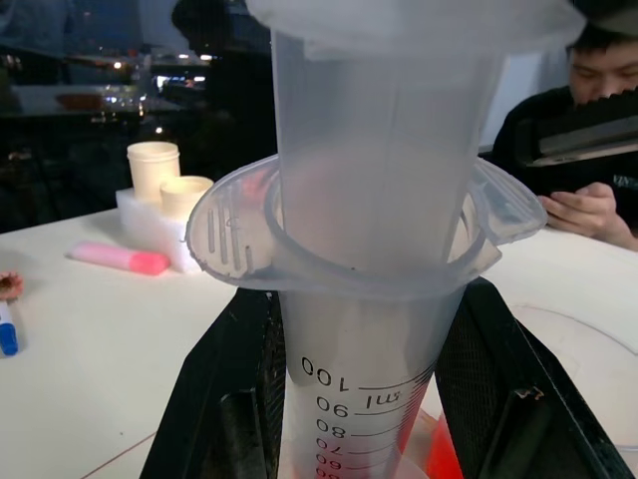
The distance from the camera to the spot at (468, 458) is 70 mm.
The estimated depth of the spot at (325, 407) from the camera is 79 mm.
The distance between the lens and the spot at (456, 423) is 74 mm.
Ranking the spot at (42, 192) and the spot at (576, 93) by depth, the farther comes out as the spot at (42, 192).
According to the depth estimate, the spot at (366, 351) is 69 mm from the camera.
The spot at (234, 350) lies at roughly 64 mm from the camera.
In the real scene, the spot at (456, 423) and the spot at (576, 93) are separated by 796 mm, point to point.
